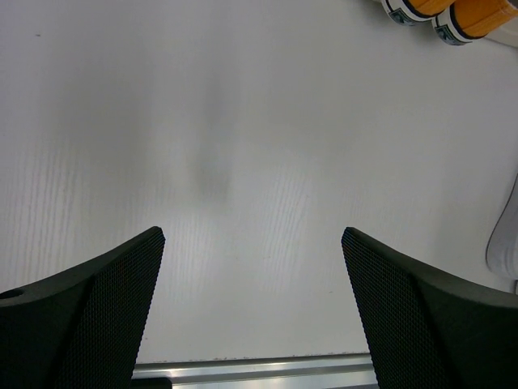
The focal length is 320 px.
**Question:** How far must the arm move sideways so the gripper is aligned with the white sneaker at <503, 245> in centimetres? Roughly is fine. Answer in JSON. Use signs: + is right.
**Answer:** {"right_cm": 33}

**Question:** How much approach distance remains between the fingertips and the white sneaker at <503, 245> in centimetres? Roughly is fine. Answer in JSON.
**Answer:** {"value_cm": 14}

